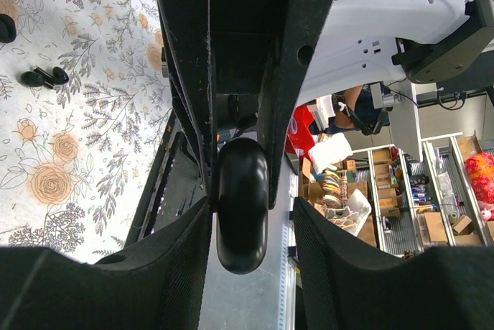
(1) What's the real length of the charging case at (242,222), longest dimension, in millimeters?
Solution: ~64 mm
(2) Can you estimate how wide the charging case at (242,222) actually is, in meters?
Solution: ~0.023 m
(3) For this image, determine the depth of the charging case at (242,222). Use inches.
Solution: ~5.5 in
